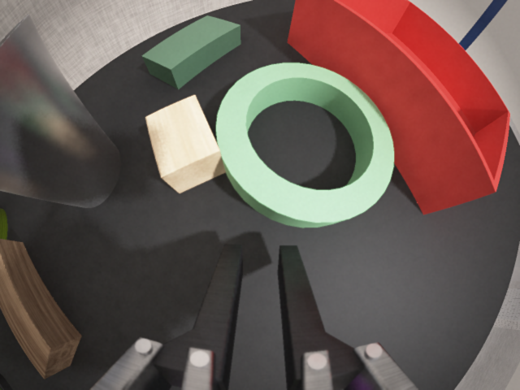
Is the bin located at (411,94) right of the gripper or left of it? Right, as far as I can tell.
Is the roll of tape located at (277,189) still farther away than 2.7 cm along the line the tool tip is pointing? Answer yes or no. No
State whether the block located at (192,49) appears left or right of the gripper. Hmm, left.
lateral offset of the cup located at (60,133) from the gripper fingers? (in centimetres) 8.6 cm to the left.
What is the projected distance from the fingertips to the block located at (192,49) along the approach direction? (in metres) Approx. 0.071 m.
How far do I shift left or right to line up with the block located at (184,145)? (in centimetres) Best guess: 3.7 cm to the left.
